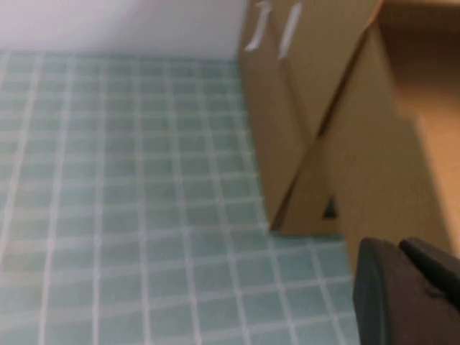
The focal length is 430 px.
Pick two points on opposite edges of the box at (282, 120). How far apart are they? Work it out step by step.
True size ≈ 25.3 cm
Edges: (265, 28), (305, 234)
Apparent size = √((305 − 265)² + (234 − 28)²) = 210 px
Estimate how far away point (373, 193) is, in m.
0.31
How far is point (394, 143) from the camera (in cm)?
28.3
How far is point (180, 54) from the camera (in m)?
0.68
